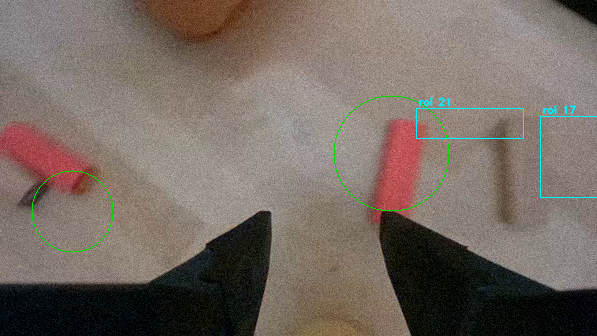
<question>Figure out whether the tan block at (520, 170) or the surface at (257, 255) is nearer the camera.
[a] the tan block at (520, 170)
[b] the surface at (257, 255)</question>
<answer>b</answer>
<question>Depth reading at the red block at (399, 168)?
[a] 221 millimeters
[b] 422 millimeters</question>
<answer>a</answer>
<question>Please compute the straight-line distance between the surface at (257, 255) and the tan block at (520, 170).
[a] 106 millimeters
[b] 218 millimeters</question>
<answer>b</answer>
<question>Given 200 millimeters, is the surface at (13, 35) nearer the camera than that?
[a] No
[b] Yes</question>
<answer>a</answer>
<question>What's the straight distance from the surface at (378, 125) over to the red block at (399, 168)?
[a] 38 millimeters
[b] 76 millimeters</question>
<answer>a</answer>
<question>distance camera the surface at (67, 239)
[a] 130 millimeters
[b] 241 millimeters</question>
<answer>b</answer>
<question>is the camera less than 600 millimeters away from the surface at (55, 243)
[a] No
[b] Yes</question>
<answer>b</answer>
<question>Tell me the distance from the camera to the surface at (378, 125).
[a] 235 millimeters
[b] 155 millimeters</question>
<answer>a</answer>
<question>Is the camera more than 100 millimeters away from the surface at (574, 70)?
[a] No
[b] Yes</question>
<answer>b</answer>
